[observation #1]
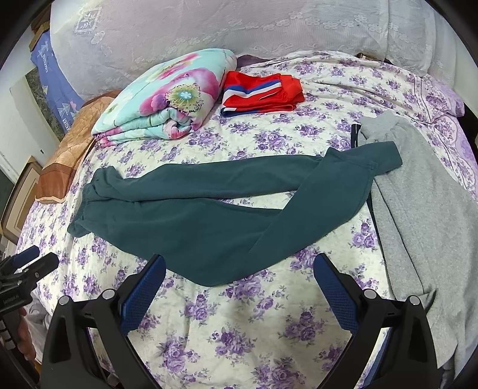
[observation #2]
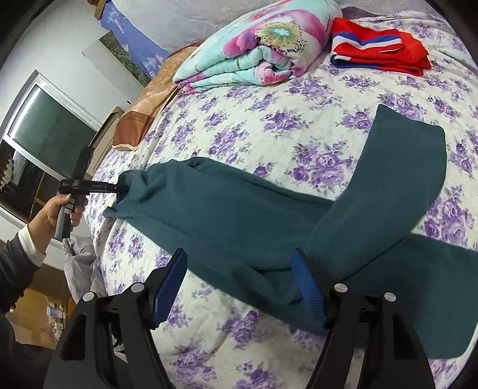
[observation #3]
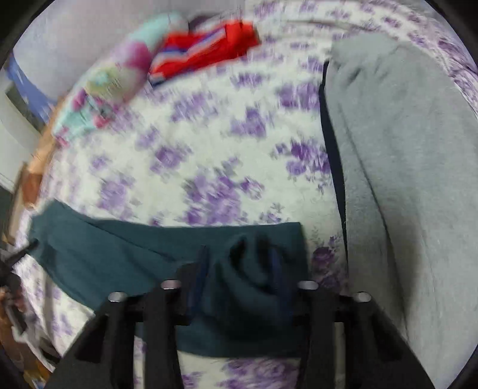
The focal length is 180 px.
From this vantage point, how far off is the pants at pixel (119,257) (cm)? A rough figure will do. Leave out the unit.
17
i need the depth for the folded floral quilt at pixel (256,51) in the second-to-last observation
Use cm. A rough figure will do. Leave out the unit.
25
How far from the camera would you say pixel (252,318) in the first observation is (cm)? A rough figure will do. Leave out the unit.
21
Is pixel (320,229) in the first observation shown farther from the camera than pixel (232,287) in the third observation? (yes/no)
Yes.
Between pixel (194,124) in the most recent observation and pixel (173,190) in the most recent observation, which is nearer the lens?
pixel (173,190) in the most recent observation
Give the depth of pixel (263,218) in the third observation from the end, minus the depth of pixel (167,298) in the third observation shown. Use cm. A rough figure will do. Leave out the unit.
22
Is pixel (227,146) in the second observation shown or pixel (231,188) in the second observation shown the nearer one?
pixel (231,188) in the second observation shown
